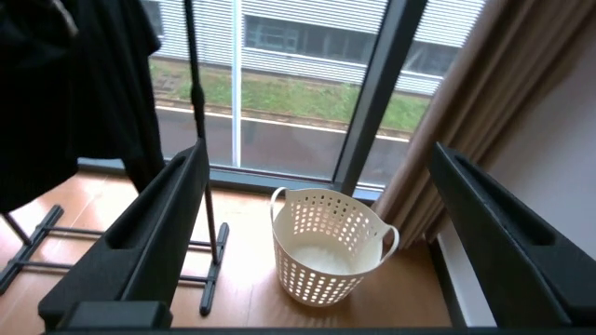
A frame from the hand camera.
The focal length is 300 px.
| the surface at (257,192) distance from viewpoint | 158.0 centimeters |
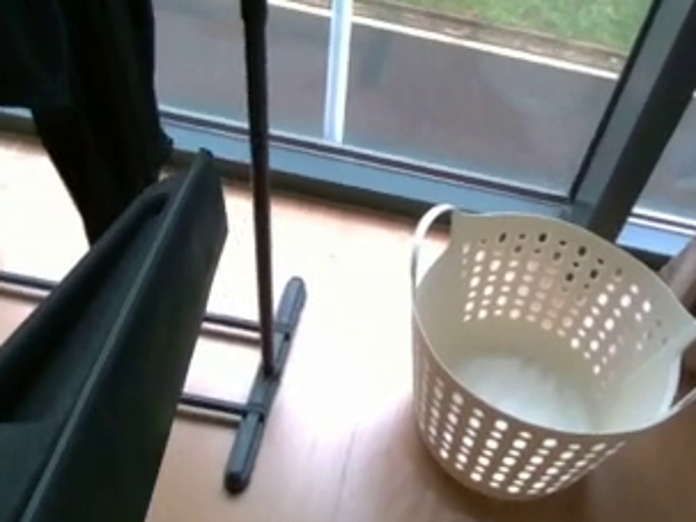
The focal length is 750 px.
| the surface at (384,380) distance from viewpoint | 133.0 centimeters |
